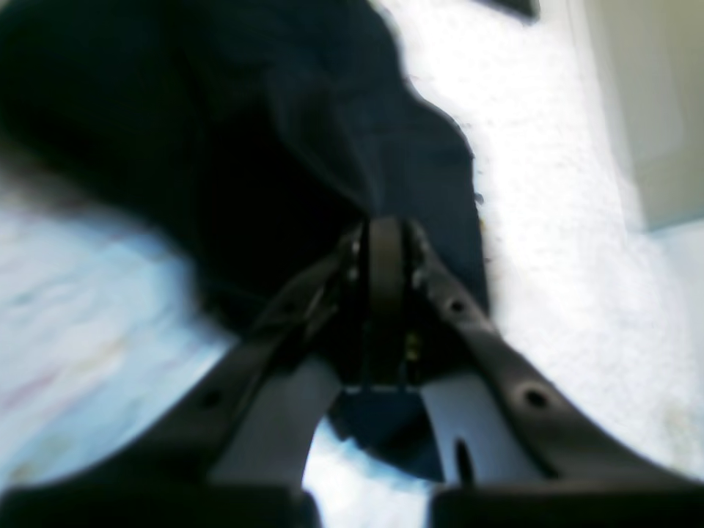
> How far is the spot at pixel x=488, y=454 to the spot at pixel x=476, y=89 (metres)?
0.468 m
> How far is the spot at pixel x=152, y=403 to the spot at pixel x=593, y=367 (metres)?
0.455 m
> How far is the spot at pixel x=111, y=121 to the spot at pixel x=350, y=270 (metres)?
0.192 m
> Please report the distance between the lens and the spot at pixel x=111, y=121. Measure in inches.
8.7 in
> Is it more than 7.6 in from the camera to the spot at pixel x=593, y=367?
yes
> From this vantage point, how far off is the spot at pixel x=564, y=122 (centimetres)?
54.9 cm
